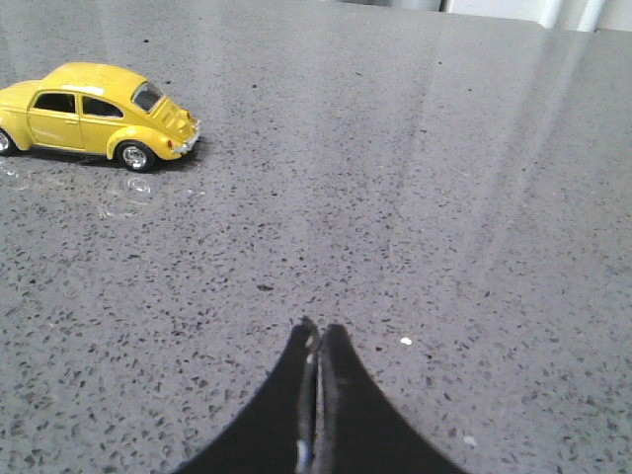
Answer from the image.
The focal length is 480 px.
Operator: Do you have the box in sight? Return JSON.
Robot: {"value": false}
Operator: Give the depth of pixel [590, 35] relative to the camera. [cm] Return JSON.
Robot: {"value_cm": 56.8}
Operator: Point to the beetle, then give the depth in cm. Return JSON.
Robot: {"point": [94, 113], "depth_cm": 23.3}
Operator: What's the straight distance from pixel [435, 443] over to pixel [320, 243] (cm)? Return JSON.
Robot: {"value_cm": 9.6}
